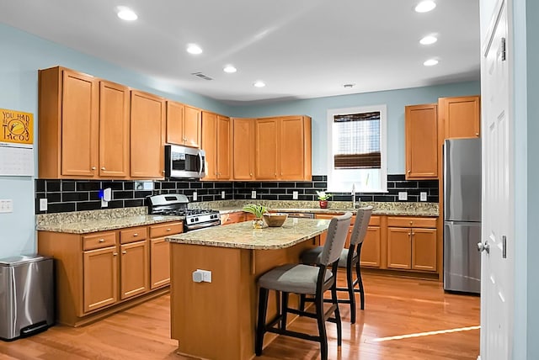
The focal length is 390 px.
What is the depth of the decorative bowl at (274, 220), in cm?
331.1
